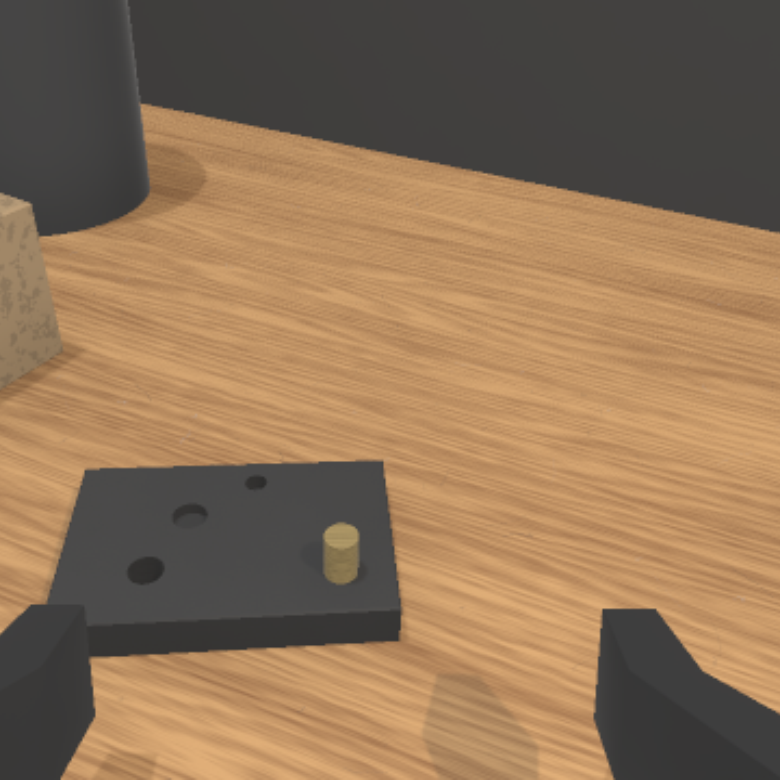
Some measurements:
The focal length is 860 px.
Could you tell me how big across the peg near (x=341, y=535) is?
0.3 in
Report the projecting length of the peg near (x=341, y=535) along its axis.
0.5 in
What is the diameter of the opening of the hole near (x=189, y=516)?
0.3 in
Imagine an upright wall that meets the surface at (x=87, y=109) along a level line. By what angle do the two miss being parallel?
0°
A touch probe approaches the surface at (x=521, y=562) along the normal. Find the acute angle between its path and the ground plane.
90°
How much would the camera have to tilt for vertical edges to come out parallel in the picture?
36°
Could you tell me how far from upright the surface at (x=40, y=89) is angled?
1°
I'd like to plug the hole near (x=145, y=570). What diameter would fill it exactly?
0.3 in
